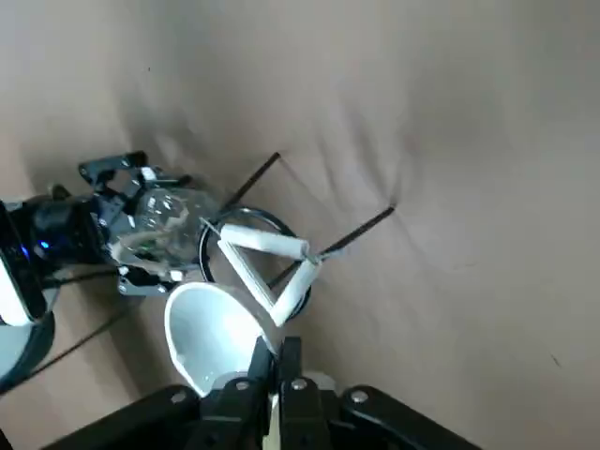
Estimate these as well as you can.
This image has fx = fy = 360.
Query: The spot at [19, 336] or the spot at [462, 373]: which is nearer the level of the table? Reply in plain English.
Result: The spot at [462, 373] is lower.
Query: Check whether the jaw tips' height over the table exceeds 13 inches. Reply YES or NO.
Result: NO.
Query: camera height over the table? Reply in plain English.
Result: It's 11.6 inches up.
